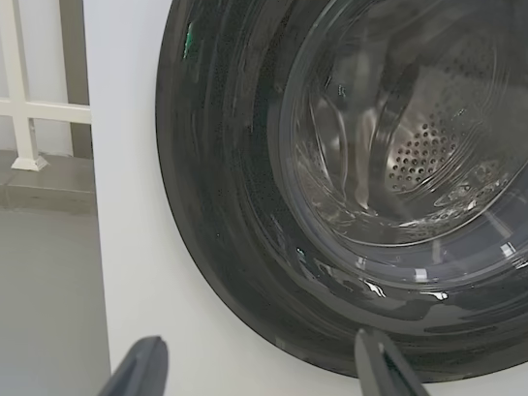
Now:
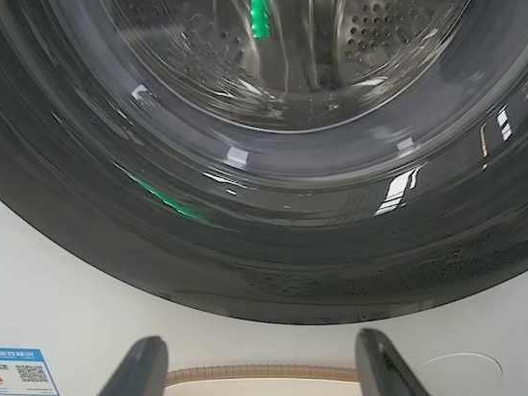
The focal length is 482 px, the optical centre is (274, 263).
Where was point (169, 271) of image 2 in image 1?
[314, 344]
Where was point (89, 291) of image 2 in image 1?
[234, 358]
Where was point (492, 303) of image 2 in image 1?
[526, 374]
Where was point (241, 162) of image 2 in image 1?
[363, 266]
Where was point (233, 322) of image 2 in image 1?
[336, 385]
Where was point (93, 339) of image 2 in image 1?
out of view
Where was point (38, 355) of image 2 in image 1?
out of view
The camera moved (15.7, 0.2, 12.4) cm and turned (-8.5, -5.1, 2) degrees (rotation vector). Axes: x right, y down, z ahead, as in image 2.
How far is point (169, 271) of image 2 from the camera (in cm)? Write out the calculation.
Same point in image 1: (314, 344)
Lens distortion: small
With the camera's turn undone = (314, 344) rotated by (8.5, 5.1, -2) degrees = (358, 270)
Shift in x = 358 - 169 = 189 px
Pixels from centre = 358 - 274 = 84 px
Depth = (focal length × move right - pixels from centre × move ahead) / shift = (482 × 15.7 - 84 × 12.4) / 189 = (7567.4 - 1041.6) / 189 = 6525.8 / 189 = 34.5 cm
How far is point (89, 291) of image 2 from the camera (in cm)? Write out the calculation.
Same point in image 1: (234, 358)
Lens distortion: small
With the camera's turn undone = (234, 358) rotated by (8.5, 5.1, -2) degrees = (279, 286)
Shift in x = 279 - 89 = 190 px
Pixels from centre = 279 - 274 = 5 px
Depth = (focal length × move right - pixels from centre × move ahead) / shift = (482 × 15.7 - 5 × 12.4) / 190 = (7567.4 - 62) / 190 = 7505.4 / 190 = 39.5 cm
